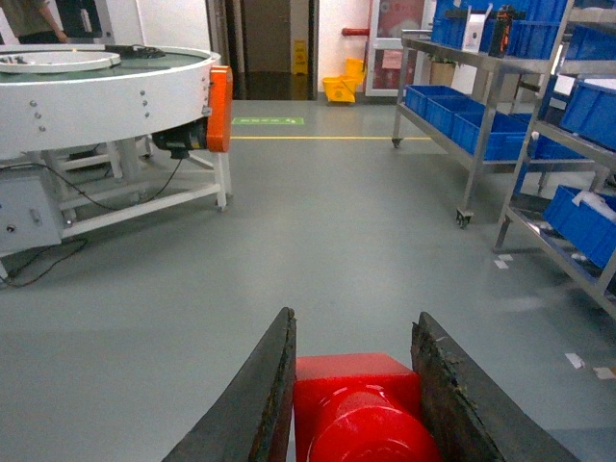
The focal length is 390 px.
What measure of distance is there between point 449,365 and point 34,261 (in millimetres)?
2312

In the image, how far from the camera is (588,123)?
1463 mm

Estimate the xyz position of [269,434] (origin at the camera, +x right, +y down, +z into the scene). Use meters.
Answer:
(-0.007, 0.032, 0.064)

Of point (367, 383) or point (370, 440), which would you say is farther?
point (367, 383)

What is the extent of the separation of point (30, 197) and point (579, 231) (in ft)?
7.433

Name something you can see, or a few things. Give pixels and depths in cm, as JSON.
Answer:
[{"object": "red block", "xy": [358, 415], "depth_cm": 7.4}]

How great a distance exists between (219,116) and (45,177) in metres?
0.825

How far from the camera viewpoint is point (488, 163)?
2.058 metres

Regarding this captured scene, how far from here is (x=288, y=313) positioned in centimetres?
9.4

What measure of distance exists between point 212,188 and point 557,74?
178.7 cm

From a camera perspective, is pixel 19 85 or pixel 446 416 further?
pixel 19 85

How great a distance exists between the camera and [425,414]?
80 mm

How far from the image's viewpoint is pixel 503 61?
178.6cm

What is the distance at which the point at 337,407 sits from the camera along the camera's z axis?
82 mm

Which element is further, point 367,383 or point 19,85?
point 19,85

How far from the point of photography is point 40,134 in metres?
1.443

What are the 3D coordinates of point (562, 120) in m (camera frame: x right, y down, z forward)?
(1.037, -0.499, 1.595)

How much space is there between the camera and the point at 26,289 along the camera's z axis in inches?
68.08
